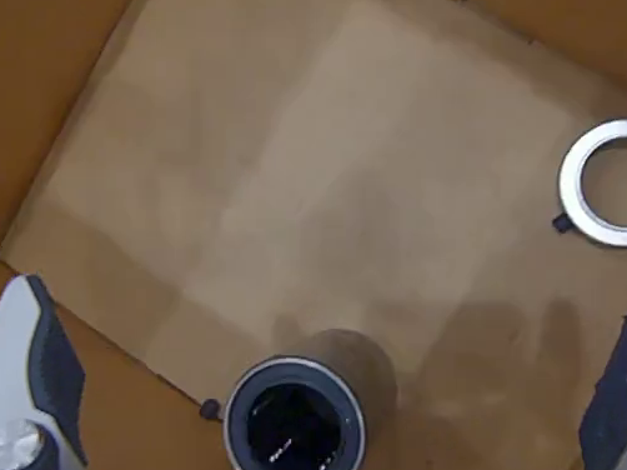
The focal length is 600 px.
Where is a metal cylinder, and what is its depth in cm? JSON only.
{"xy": [305, 413], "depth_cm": 19.5}
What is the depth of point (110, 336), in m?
0.289
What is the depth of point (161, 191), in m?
0.283
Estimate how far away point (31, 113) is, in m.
0.268
